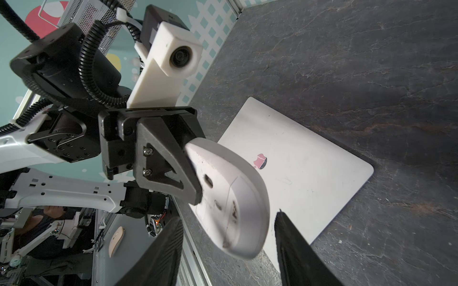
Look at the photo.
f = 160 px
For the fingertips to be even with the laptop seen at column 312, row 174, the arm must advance 16.8 cm.
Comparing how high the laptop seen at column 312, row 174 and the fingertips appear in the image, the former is higher.
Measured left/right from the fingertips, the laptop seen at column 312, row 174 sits 15.4 cm to the right.
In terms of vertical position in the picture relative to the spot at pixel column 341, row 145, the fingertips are further down.
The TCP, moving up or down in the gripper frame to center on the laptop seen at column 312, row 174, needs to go 9.3 cm down.
